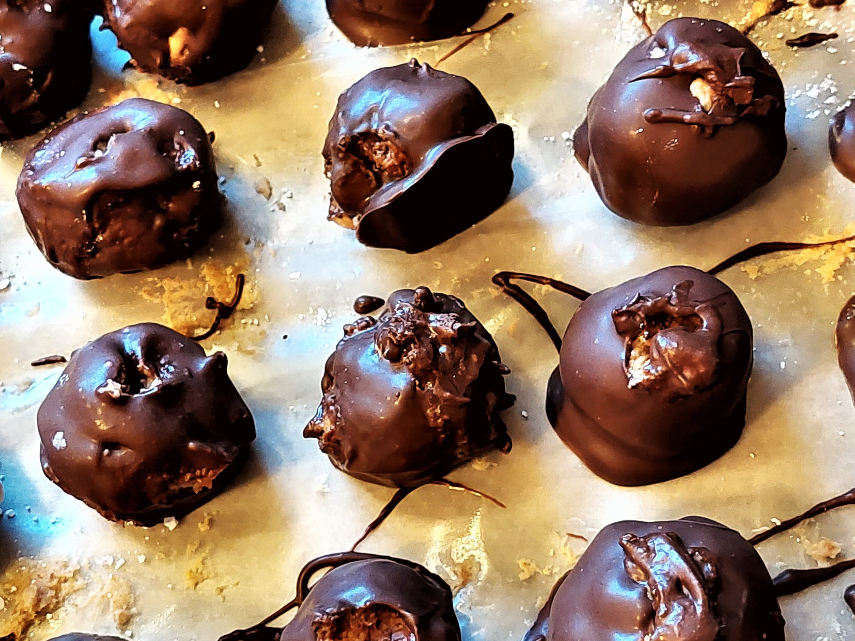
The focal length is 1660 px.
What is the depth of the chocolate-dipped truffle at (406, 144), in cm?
32.6
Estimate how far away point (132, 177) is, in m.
0.31
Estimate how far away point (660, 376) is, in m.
0.29
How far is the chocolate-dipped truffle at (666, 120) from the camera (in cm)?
32.1
